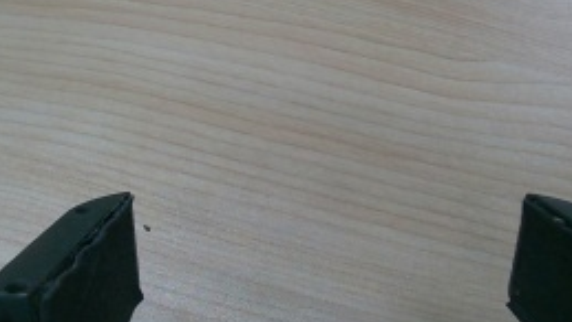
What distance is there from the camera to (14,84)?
0.525ft

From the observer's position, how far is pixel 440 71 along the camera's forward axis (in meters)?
0.16

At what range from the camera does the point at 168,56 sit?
0.17 metres

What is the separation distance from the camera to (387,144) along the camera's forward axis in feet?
0.48

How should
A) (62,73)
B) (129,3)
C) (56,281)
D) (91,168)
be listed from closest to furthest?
(56,281), (91,168), (62,73), (129,3)

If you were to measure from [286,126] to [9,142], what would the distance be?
84mm

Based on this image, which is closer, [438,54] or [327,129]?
[327,129]

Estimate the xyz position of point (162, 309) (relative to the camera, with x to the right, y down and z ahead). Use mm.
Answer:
(-30, 36, 115)

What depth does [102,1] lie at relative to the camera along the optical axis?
186 millimetres

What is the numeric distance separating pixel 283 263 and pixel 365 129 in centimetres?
5.2

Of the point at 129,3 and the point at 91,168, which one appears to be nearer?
the point at 91,168

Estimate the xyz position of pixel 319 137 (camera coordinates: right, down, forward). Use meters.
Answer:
(0.010, -0.007, 0.147)

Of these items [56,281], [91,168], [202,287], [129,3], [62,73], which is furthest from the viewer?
[129,3]

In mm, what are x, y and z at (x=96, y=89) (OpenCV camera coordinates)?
(-62, -24, 159)

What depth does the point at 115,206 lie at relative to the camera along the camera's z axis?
85 mm

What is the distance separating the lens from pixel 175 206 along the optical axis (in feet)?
0.43

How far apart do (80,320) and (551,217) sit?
0.257ft

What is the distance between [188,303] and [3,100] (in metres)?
0.10

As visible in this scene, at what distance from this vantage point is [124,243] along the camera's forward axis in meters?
0.09

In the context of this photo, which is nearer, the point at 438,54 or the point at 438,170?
the point at 438,170

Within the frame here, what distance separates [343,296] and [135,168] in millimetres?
70

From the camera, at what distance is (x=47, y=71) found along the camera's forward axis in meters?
0.16

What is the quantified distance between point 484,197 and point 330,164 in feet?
0.15
